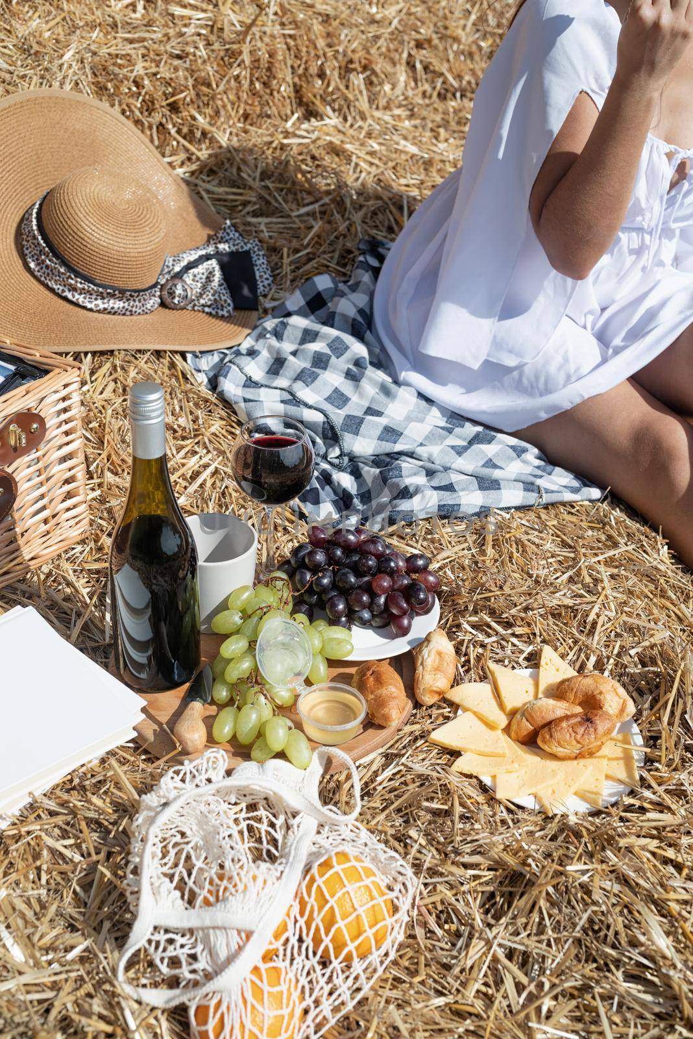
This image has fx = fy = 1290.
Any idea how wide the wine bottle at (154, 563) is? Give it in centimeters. About 7.5 centimeters
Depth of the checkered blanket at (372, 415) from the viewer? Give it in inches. About 65.5 inches
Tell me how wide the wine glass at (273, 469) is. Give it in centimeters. About 7.6 centimeters
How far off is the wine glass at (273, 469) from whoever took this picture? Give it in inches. About 46.8 inches
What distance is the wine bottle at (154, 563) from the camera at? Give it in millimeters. About 1124 millimeters
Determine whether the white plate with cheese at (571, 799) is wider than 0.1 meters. Yes
